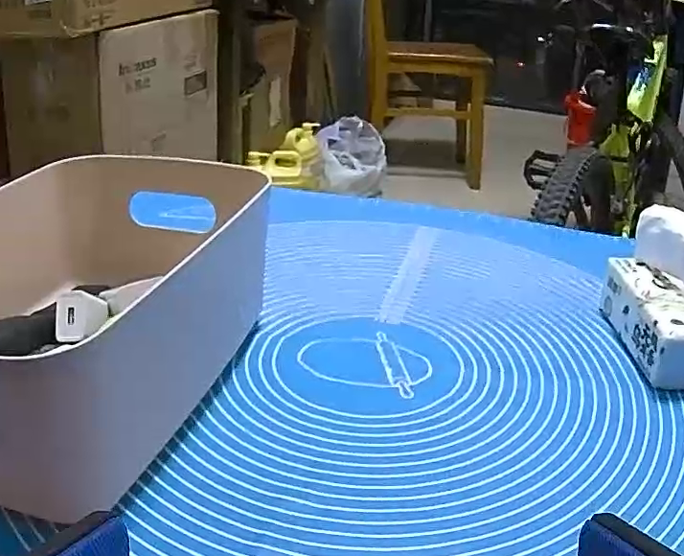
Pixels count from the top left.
[request] what's the real distance the tissue box at column 678, row 318 to point column 78, row 482
[reply] around 42.4 cm
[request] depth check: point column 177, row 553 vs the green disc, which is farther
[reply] not in this picture
[request] Tell me if point column 486, row 34 is farther away than the beige plastic bin at column 139, row 391.
[reply] yes
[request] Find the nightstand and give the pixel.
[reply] not in view
[request] depth from camera for point column 344, row 93
[reply] around 257.9 cm
